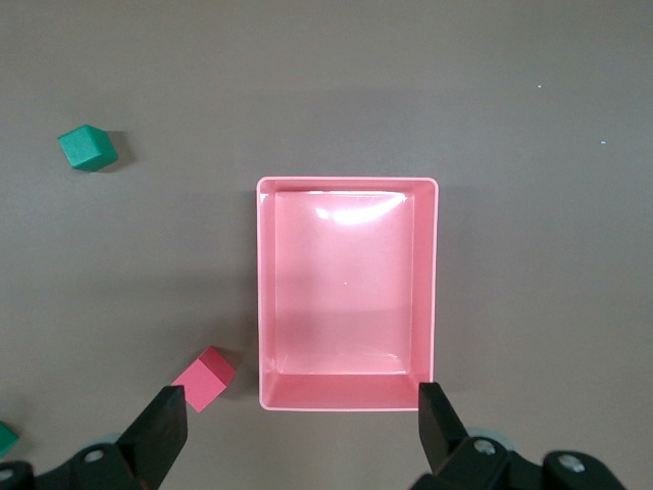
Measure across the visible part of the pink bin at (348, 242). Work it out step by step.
Actual size ≈ 24.3 cm
Opposite edges: (258, 293), (434, 294)
Size in pixels = √((434 - 258)² + (294 - 293)²) = 176 px
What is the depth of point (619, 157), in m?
0.605
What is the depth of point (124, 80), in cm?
60.2
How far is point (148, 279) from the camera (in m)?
0.629
